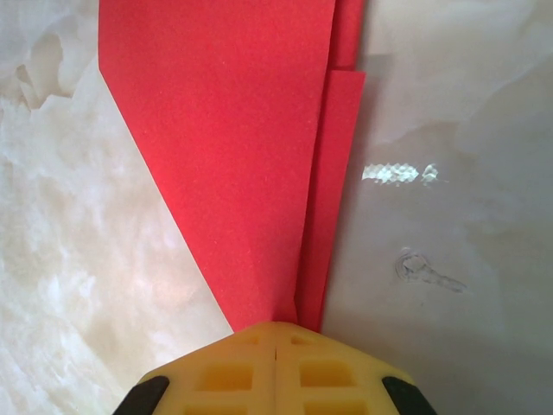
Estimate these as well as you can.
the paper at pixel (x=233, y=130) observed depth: 0.09 metres.
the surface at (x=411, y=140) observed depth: 0.07 metres.
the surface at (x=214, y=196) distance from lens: 0.10 metres.
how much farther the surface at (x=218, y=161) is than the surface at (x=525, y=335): 0.03 metres.
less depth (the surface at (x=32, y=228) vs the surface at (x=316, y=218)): The surface at (x=316, y=218).
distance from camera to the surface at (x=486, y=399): 0.07 metres.
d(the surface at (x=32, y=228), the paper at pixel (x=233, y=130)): 0.13 metres.
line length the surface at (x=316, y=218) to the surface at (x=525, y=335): 0.05 metres.
